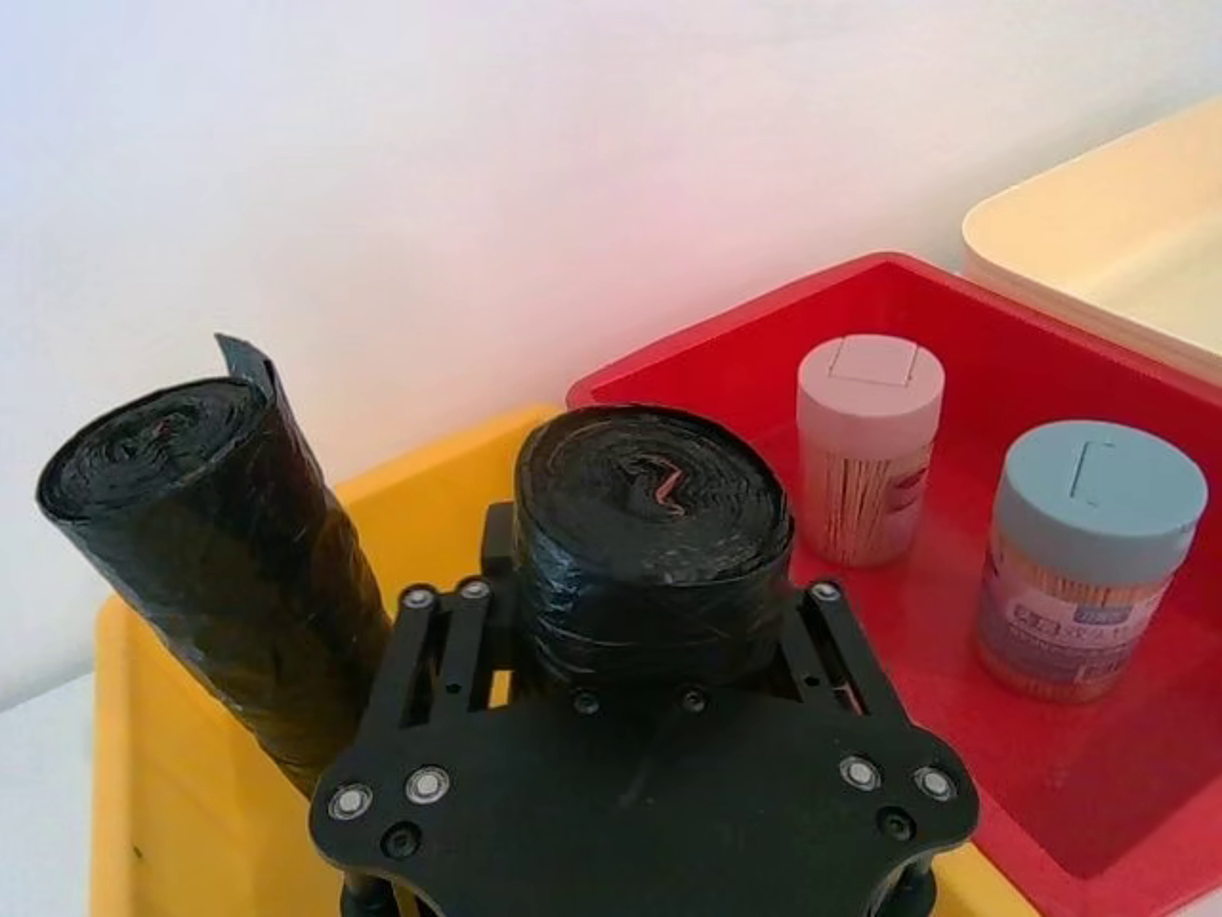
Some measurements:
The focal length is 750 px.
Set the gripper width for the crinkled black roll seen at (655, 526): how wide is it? 1.9 inches.
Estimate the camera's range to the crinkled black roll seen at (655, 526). 5.0 inches.
